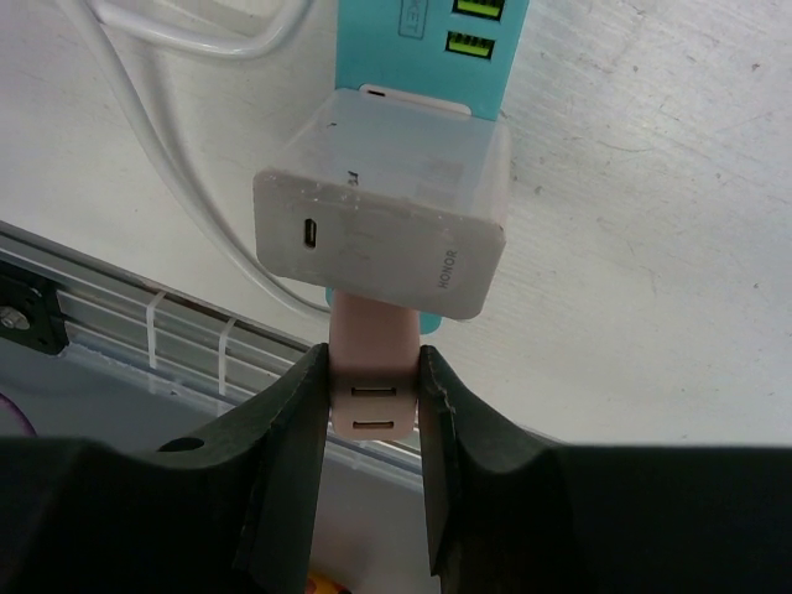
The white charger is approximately 0.050 m in width.
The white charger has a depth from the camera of 0.100 m.
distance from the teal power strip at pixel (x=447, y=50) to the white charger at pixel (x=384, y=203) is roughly 0.058 m
